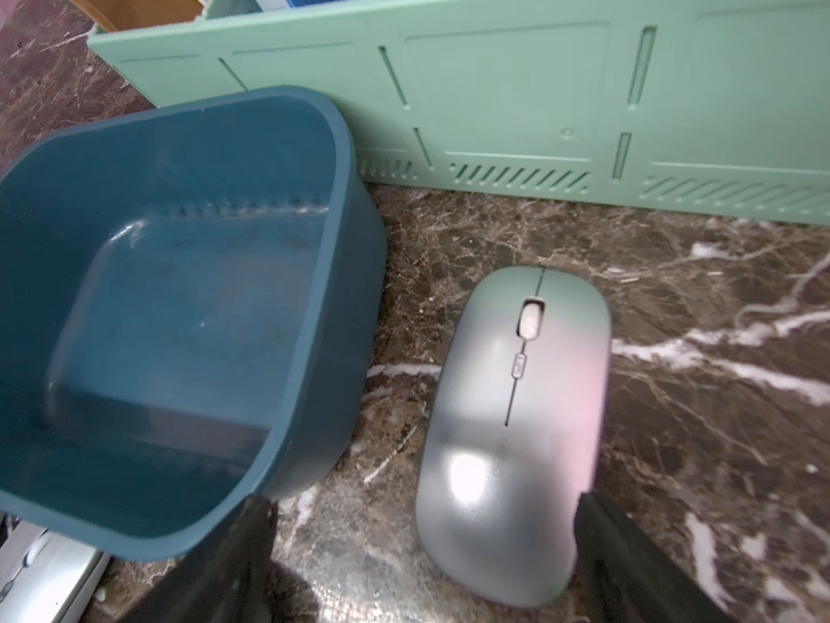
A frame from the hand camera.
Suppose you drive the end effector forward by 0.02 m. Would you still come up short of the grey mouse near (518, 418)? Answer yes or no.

Yes.

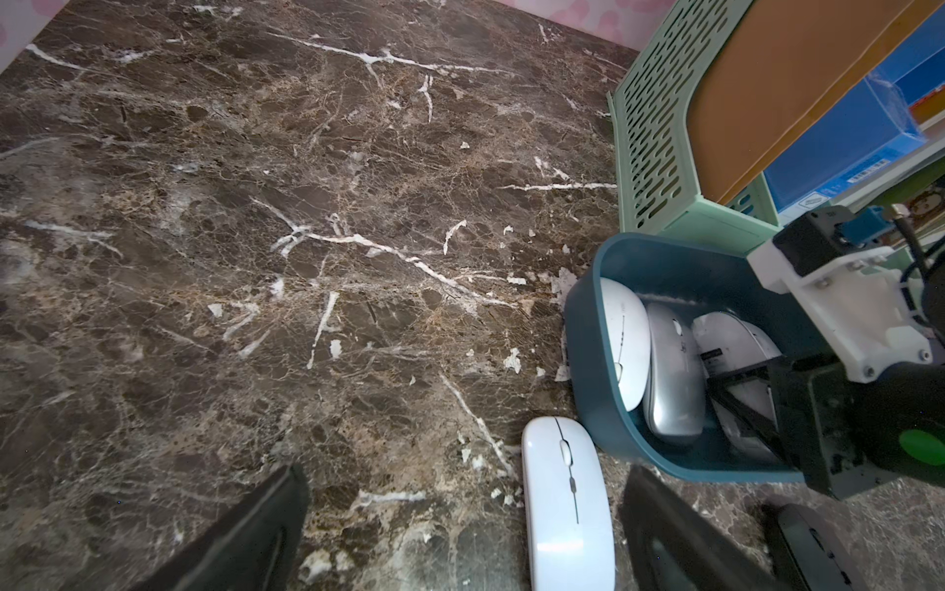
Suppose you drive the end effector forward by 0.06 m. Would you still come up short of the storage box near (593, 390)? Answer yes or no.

Yes.

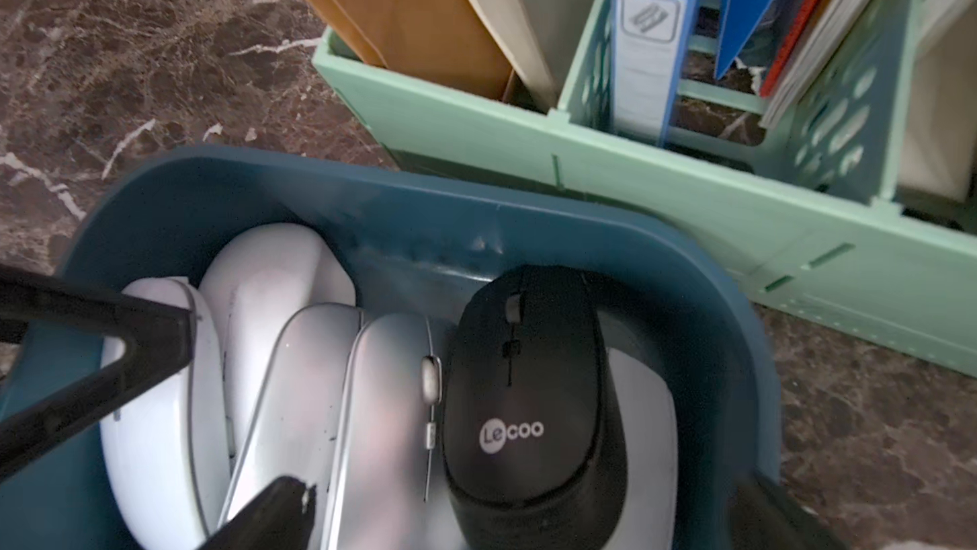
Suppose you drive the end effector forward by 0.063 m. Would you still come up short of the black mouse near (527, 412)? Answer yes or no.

No.

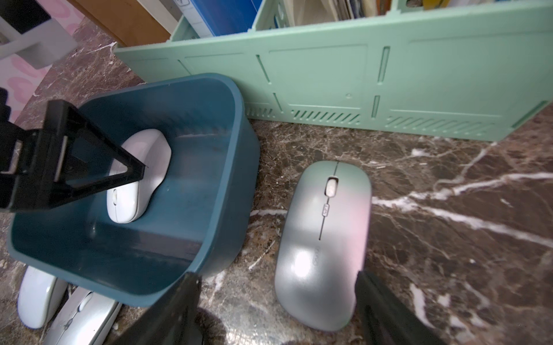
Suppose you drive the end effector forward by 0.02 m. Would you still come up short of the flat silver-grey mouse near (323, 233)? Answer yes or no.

Yes.

